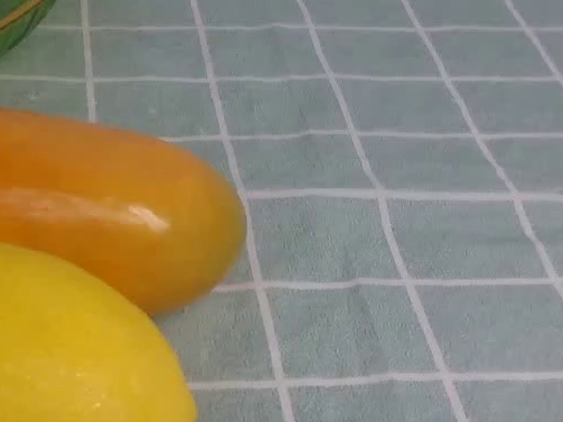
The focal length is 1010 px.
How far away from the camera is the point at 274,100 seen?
396mm

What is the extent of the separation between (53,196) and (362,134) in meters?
0.161

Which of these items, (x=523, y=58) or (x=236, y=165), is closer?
(x=236, y=165)

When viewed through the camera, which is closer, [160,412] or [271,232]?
[160,412]

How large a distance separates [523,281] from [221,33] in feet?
0.560

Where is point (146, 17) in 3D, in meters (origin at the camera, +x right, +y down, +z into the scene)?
(-0.057, -0.082, 0.432)

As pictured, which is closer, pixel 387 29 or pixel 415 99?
pixel 415 99

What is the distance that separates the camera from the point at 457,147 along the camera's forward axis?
38.7cm

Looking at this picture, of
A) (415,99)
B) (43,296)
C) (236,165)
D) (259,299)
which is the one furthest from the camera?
(415,99)

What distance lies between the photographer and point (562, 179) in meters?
0.378

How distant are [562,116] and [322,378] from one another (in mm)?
176

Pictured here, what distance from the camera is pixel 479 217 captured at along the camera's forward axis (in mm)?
355

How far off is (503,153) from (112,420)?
22.5 cm

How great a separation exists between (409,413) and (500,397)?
0.028 metres

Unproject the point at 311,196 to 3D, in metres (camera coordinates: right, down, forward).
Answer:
(0.010, -0.005, 0.353)

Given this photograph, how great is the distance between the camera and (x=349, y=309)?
312mm

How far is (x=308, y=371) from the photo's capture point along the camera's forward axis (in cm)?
28.9

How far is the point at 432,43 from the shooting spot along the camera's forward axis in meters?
0.443

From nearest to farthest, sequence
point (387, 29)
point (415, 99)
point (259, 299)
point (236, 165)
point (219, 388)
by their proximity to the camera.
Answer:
point (219, 388), point (259, 299), point (236, 165), point (415, 99), point (387, 29)

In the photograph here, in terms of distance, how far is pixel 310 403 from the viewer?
280mm

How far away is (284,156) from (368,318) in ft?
0.270

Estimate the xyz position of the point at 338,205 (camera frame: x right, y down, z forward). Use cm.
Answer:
(1.9, -0.2, 35.1)

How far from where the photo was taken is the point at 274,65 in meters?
0.415
